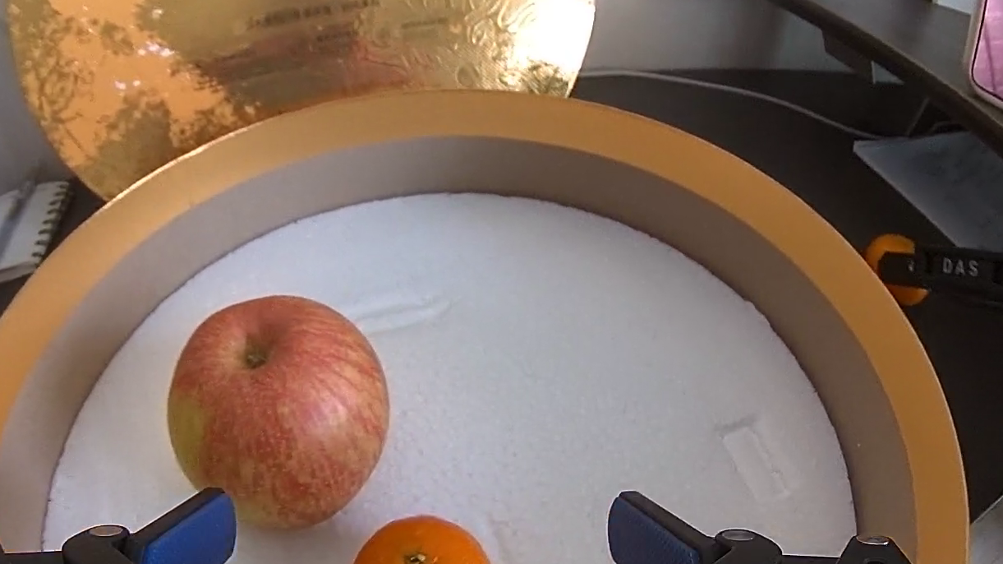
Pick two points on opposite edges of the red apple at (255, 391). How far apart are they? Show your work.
Real size ≈ 7.6 cm
Opposite edges: (187, 342), (370, 474)
Apparent size = √((370 − 187)² + (474 − 342)²) = 226 px
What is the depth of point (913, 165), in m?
0.409
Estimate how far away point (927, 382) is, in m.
0.167
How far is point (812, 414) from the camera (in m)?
0.236
